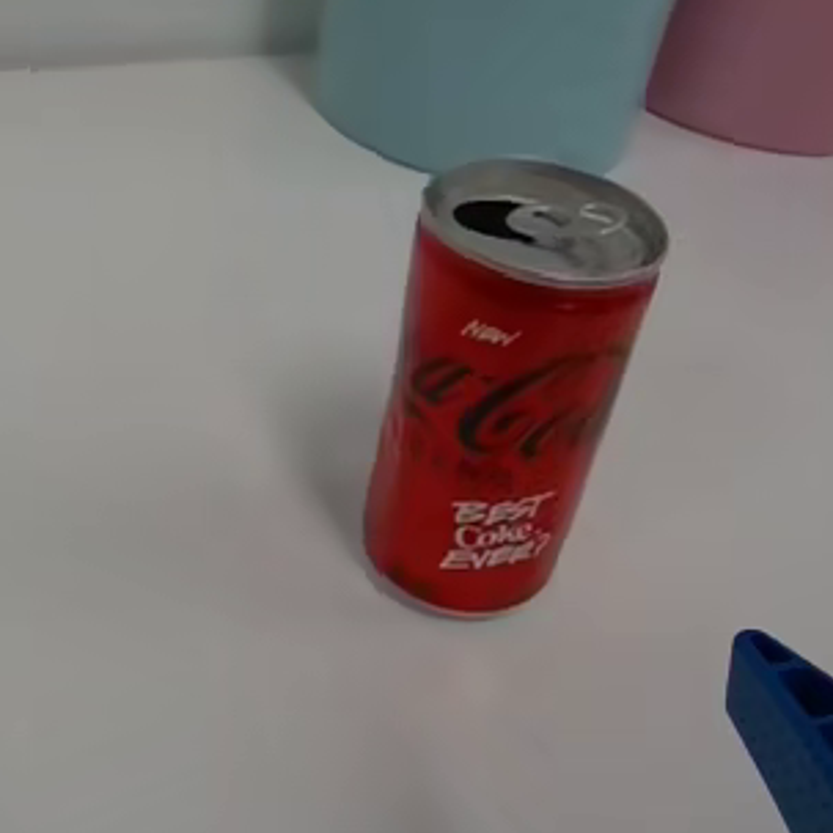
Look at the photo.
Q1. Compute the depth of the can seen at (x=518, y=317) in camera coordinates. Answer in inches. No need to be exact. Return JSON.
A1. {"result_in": 8}

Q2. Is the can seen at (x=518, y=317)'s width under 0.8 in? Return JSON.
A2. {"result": false}

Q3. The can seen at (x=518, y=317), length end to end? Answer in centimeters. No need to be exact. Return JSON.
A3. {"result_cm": 11}

